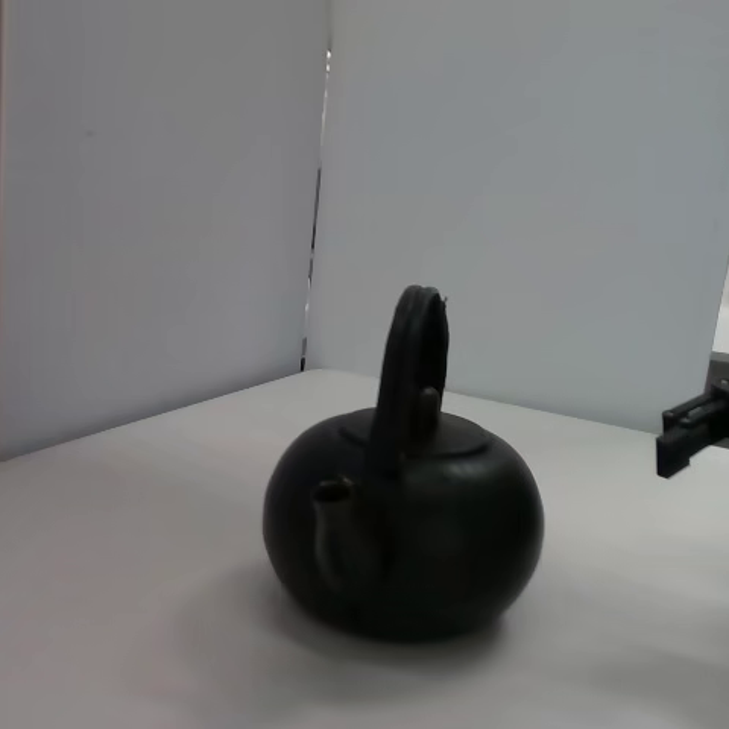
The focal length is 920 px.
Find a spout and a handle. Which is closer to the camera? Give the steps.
Spout: at (347, 545), depth ≈ 35.4 cm
Handle: at (415, 363), depth ≈ 39.7 cm
Compare the depths: 35.4 < 39.7
Closer to the camera: spout
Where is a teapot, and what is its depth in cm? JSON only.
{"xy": [404, 517], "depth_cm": 38.7}
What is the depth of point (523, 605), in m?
0.466
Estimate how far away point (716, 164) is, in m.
0.785
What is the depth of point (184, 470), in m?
0.612
